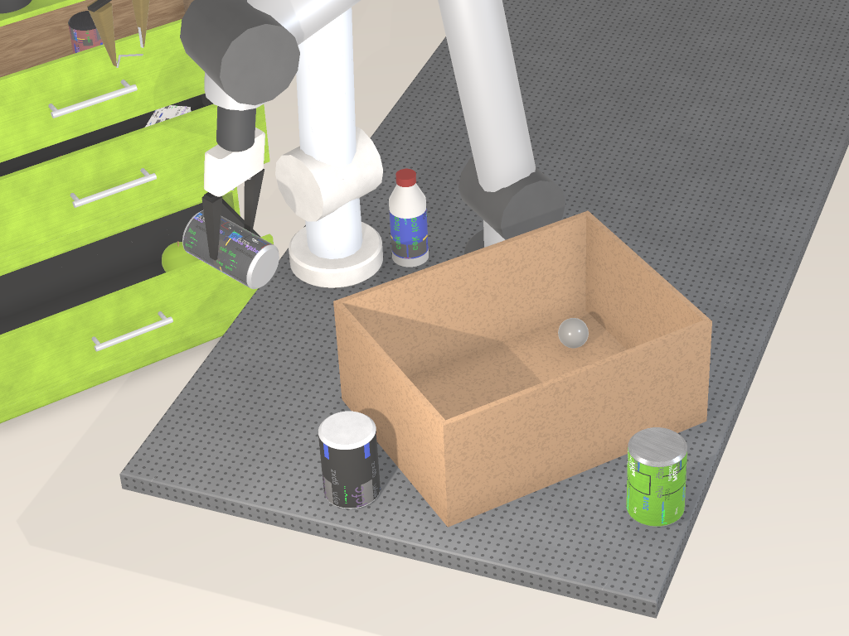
Of the two, point 94,562 and the bottle at 408,221, the one nearest the camera is the bottle at 408,221.
From point 94,562 to the can at 656,476 it is 5 feet.
Subtracting the depth of point 526,437 from that of point 167,65 gives 3 feet.
The distance from the camera to the can at 656,476 is 8 feet.
Point 327,287 is at a depth of 10 feet.
